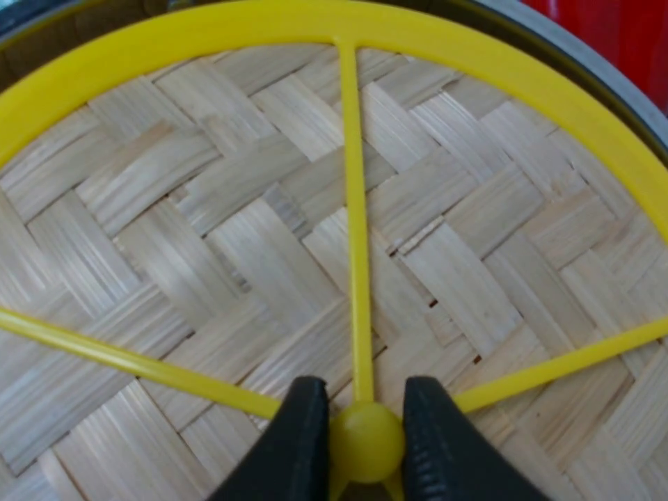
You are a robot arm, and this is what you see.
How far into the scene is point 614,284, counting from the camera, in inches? 5.4 in
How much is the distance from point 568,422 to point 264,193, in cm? 7.6 cm
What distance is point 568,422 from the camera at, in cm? 12.5 cm
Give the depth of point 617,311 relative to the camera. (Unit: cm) 13.6 cm
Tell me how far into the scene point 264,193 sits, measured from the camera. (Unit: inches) 5.1 in
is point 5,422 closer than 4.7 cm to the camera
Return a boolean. False
